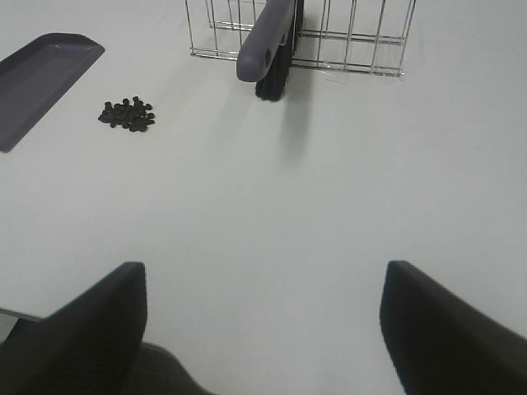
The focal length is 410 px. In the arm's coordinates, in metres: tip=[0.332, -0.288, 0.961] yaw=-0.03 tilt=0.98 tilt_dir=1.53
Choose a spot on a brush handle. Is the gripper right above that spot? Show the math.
Brush handle: at (269, 32)
Where the gripper would land: below the picture
Offset right in the picture: about 0.012 m
Offset up in the picture: about 0.289 m
Picture right, in the arm's axes = (cos(yaw), sin(yaw)) = (cos(-0.03), sin(-0.03)) = (1.000, -0.030)
Picture up, in the arm's axes = (-sin(yaw), cos(yaw)) = (0.030, 1.000)
Move = offset right * picture right + offset up * picture up = 0.012 * (1.000, -0.030) + 0.289 * (0.030, 1.000) = (0.021, 0.289) m
Goal = tip + move = (0.332, -0.288) + (0.021, 0.289) = (0.353, 0.001) m
Length of the move = sqrt(0.021^2 + 0.289^2) = 0.290 m
Lined up (within 0.02 m)? 0.290 >= 0.02, so no
